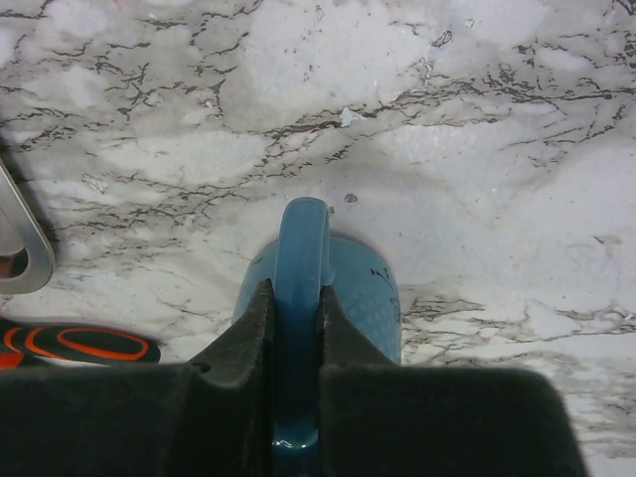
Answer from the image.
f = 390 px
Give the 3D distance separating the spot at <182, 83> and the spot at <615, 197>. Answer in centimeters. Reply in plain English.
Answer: Around 19.0 centimeters.
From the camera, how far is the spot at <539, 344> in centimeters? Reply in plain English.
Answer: 23.0 centimeters.
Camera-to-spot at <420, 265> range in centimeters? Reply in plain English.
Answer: Looks like 20.0 centimeters.
